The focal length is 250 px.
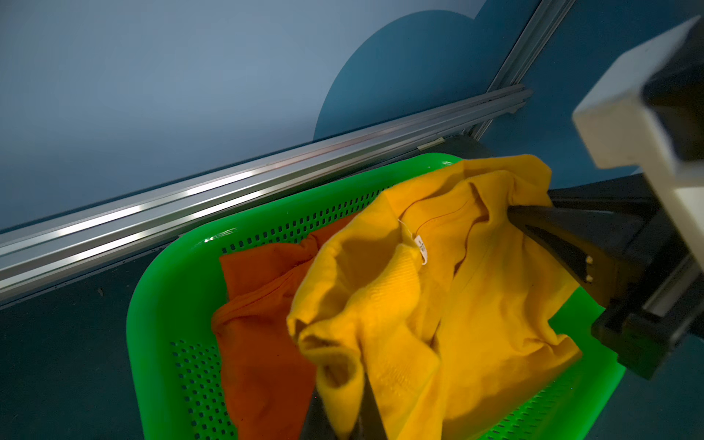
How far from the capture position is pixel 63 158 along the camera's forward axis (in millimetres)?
207

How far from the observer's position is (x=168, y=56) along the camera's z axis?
192 mm

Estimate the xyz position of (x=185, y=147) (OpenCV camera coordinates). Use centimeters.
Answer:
(-17.3, -7.7, 26.0)

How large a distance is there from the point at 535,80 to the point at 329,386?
0.601 m

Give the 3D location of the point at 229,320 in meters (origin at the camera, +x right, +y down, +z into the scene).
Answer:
(-0.110, 0.081, 0.226)

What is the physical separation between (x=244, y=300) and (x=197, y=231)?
0.075m

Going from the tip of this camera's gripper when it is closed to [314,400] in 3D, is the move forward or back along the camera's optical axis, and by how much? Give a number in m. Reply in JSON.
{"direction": "back", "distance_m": 0.021}

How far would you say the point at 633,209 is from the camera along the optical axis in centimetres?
13.0

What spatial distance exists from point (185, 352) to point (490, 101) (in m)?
0.567

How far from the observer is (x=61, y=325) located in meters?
0.225

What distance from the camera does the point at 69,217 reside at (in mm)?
222

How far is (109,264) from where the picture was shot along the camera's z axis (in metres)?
0.249

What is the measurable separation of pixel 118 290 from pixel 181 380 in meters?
0.154

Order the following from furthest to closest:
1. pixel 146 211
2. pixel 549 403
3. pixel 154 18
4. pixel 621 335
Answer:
1. pixel 146 211
2. pixel 549 403
3. pixel 154 18
4. pixel 621 335

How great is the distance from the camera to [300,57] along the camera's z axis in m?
0.250

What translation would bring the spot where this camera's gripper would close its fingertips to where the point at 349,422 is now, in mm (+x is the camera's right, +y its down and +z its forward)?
(0, -3, -32)

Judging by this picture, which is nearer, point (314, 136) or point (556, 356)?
point (556, 356)

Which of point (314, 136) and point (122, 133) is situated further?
point (314, 136)

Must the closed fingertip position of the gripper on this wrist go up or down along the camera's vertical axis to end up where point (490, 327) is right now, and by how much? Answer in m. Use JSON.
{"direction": "down", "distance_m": 0.027}

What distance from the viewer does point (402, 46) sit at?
12.03 inches

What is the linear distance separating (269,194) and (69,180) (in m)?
0.174

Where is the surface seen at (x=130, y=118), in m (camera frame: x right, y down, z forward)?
(-0.188, -0.087, 0.212)

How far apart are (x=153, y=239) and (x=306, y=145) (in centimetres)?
20.6

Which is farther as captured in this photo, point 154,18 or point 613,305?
point 154,18

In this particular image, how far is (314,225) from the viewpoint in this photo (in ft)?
0.839

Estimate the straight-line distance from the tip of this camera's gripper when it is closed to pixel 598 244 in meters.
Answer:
0.141

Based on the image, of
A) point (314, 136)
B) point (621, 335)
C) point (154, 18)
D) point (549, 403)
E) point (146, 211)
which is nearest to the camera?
point (621, 335)
